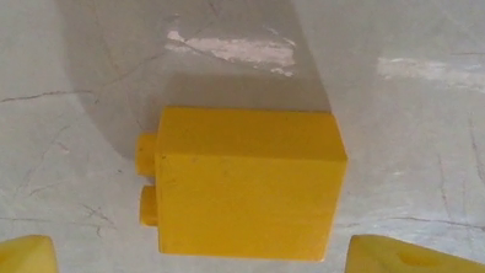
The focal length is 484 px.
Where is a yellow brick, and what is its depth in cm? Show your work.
Pixel: (247, 181)
Edge pixels: (154, 180), (341, 187)
Size in pixels = sqrt((341 - 154)**2 + (187 - 180)**2) = 187 px
Real size ~ 3.8 cm
Distance from the camera = focal length * real size / size in pixels = 484 * 3.8 / 187 = 9.8 cm
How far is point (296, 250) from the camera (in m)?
0.108
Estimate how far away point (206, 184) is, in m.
0.099
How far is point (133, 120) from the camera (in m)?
0.111
